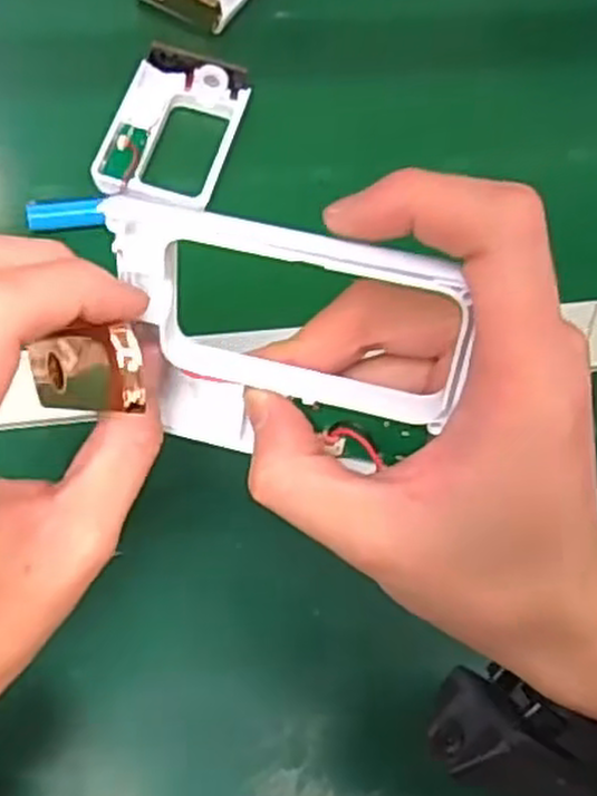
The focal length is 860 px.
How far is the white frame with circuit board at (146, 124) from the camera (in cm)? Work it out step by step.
Edges: (197, 55), (141, 199)
Real size ≈ 8.8 cm
Apparent size = √((197 - 141)² + (199 - 55)²) = 155 px
Depth = focal length · real size / apparent size = 860 · 8.8 / 155 = 48.8 cm
